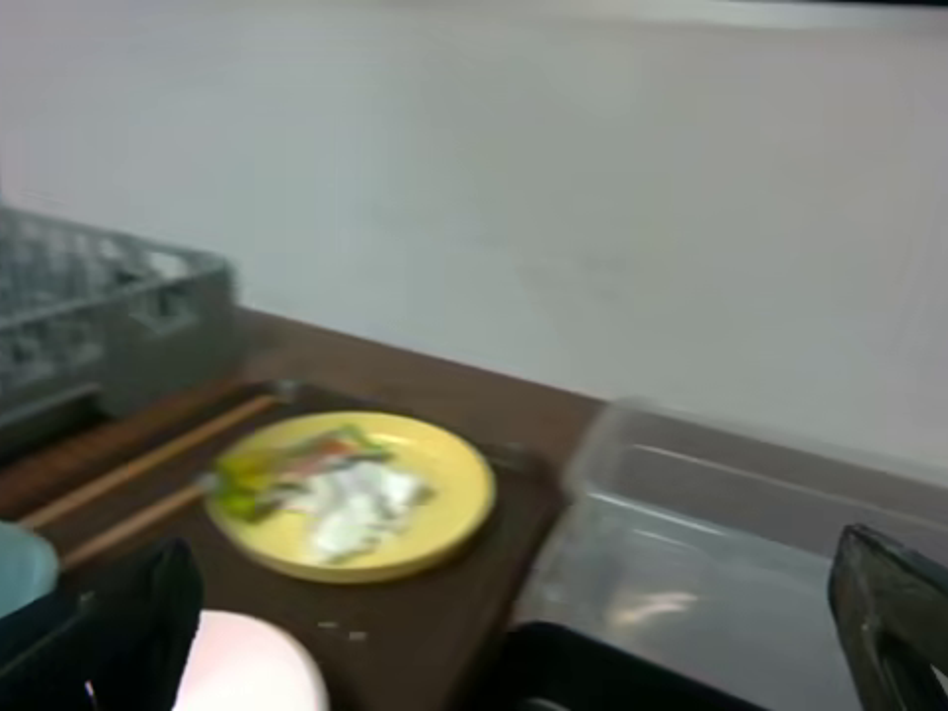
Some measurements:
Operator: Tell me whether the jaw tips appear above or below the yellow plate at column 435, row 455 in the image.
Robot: The jaw tips appear below the yellow plate at column 435, row 455 in the image.
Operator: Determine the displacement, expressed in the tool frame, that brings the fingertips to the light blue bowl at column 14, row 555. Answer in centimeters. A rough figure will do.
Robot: It's 24cm to the left, 15cm down and 16cm forward.
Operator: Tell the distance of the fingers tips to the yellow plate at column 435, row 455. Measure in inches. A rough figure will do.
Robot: I'd put it at 16in.
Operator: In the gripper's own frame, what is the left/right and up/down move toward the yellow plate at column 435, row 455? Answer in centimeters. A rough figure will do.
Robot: The in-plane displacement from the gripper axis to the yellow plate at column 435, row 455 amounts to 5cm to the left and 20cm down.
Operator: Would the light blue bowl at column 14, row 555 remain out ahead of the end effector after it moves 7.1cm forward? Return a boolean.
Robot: true
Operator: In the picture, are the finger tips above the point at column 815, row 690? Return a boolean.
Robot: True.
